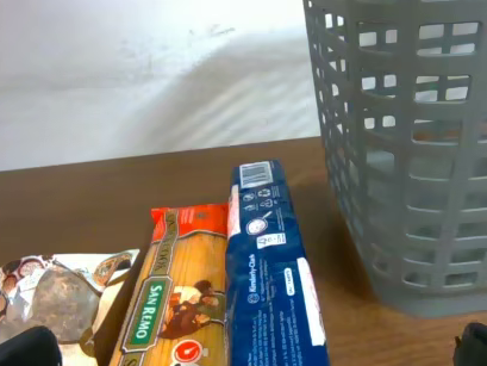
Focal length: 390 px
Prompt: Which one's closer to the fingers, the blue packet at pixel column 274, row 306 or the spaghetti pack at pixel column 167, row 329?
Response: blue packet

